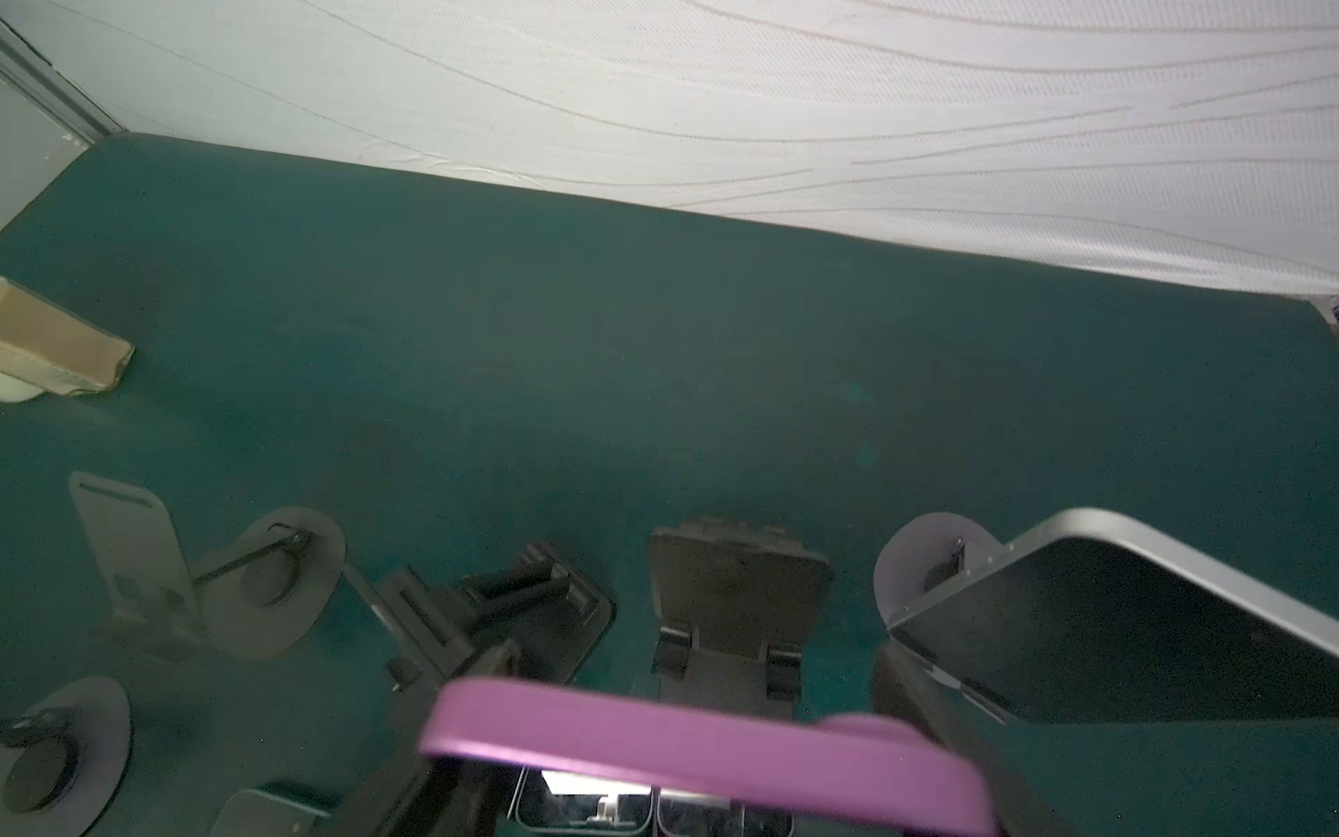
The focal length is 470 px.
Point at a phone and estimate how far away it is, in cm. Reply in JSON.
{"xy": [696, 747], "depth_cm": 5.3}
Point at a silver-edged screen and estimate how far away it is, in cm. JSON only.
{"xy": [1130, 623], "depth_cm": 12.8}
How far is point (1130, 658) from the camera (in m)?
0.138
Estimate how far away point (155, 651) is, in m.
0.228
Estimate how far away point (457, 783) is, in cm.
6.7
